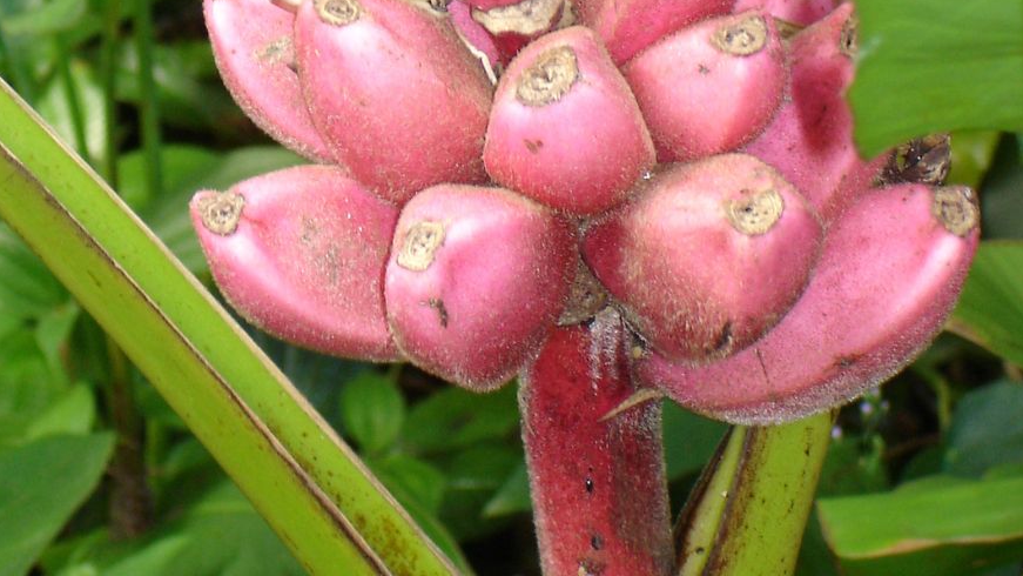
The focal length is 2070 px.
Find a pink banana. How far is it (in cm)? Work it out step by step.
Location: (843, 312)
Endpoints: (708, 414), (976, 209)
Span in pixels = sqrt((976 - 708)^2 + (414 - 209)^2) = 337 px
True span ≈ 6.4 cm
Distance = focal length * true span / span in pixels = 2070 * 6.4 / 337 = 39.3 cm
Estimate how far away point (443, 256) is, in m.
0.38
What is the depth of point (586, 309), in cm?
40.6
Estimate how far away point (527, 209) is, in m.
0.39
